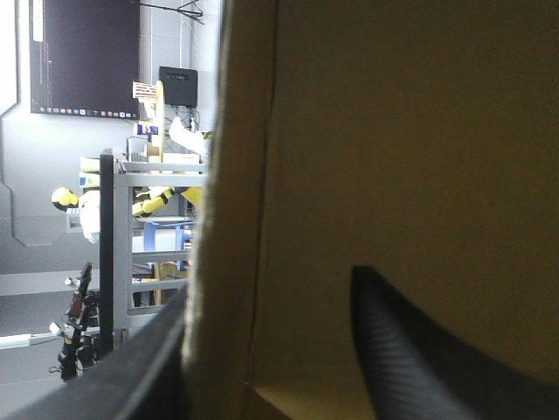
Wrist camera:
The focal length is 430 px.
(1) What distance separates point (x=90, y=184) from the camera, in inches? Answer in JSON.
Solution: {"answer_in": 100.6}
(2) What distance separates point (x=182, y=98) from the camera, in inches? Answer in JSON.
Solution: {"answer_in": 211.2}
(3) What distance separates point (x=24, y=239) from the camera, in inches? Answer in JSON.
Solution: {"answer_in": 208.3}
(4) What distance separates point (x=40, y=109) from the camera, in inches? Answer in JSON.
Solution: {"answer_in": 196.0}
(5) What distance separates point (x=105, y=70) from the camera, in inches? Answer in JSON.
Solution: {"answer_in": 198.3}
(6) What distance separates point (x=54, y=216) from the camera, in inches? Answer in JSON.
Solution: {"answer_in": 209.5}
